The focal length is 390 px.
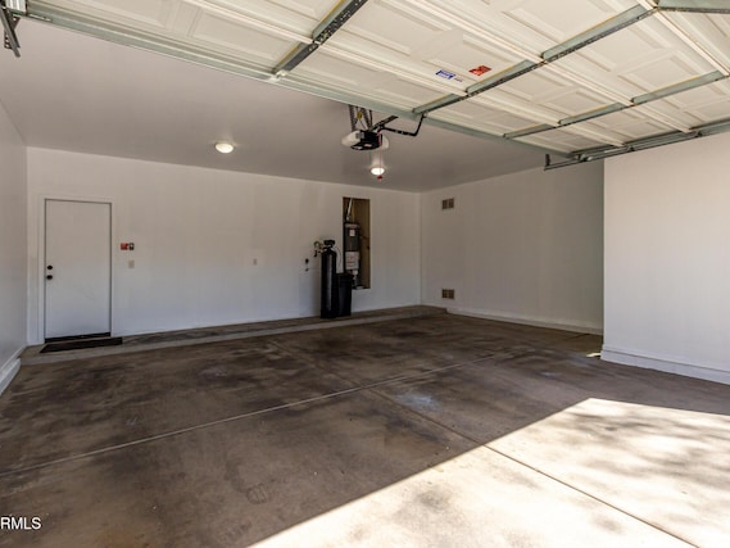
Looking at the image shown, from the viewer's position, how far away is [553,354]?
17.1 feet

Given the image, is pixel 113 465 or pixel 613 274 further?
pixel 613 274

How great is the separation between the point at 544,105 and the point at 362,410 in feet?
10.1

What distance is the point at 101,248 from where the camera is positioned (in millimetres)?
5976

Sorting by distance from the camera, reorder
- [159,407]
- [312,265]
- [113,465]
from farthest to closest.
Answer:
[312,265] → [159,407] → [113,465]

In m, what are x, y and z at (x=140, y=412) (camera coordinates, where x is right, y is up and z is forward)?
(-1.92, -1.18, 3.29)

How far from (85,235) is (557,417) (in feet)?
21.9

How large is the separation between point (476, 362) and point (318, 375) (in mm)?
1968

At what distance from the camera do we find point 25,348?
5.17m

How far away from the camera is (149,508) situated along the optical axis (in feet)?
6.63

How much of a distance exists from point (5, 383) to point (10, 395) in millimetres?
342

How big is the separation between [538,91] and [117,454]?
4.07 m

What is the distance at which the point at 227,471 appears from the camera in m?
2.38

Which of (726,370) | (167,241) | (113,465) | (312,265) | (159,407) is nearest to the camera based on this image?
(113,465)

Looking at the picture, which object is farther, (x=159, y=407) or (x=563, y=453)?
(x=159, y=407)

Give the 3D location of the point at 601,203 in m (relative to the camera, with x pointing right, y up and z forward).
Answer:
(3.79, 1.13, 6.27)

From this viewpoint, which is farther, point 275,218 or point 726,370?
point 275,218

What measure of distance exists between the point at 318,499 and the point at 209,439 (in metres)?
1.13

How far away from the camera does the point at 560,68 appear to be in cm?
269

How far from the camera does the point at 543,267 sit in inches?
280

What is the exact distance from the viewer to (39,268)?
5520 millimetres

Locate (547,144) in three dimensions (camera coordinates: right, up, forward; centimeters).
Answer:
(216, 154, 463)

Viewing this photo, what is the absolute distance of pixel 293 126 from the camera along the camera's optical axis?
15.1 ft
